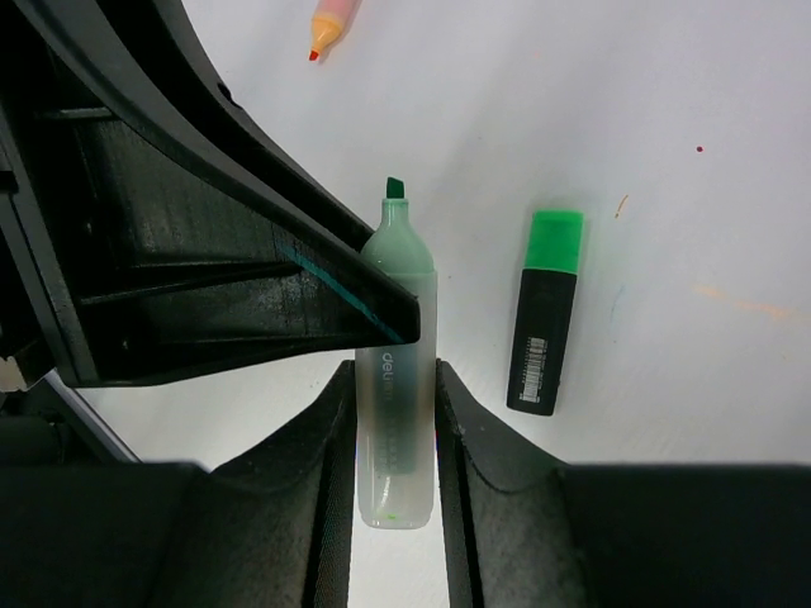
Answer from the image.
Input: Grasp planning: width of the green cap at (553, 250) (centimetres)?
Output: 2.5
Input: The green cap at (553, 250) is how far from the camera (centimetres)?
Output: 25.2
